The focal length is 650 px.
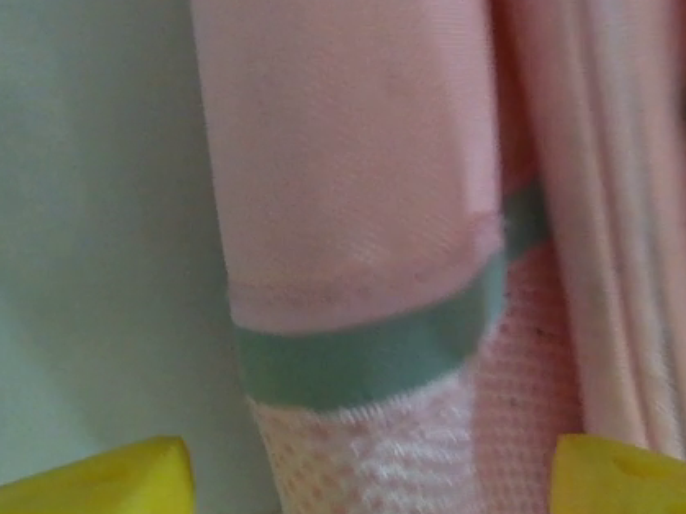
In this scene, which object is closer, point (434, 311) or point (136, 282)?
point (434, 311)

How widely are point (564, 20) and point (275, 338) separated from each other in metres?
0.058

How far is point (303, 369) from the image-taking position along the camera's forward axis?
8.2cm

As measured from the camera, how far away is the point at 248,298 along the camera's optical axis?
0.083m

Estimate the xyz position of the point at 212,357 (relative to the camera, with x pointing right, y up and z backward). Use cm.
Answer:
(-2.5, -1.9, -12.6)

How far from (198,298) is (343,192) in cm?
5.6

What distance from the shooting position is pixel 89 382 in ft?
0.374

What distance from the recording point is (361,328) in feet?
0.263

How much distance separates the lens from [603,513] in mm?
75

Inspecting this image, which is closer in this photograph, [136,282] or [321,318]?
[321,318]

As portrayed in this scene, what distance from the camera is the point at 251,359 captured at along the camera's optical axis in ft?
0.283

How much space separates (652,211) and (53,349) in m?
0.099

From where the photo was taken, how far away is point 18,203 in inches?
4.09

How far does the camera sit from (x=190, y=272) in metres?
0.121

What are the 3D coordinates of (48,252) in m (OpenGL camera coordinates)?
(-0.049, 0.001, -0.107)

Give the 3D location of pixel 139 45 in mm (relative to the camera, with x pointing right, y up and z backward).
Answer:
(-35, 37, -110)

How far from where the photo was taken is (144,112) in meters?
0.113

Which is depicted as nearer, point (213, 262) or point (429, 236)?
point (429, 236)

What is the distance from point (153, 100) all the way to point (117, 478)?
0.064 meters

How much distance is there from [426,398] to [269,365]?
0.069ft
